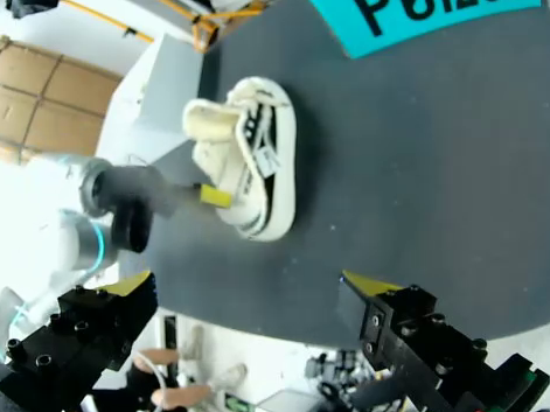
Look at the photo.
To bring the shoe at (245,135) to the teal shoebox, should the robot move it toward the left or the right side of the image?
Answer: right
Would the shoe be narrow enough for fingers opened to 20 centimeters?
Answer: yes
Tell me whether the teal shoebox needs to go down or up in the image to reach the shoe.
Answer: down
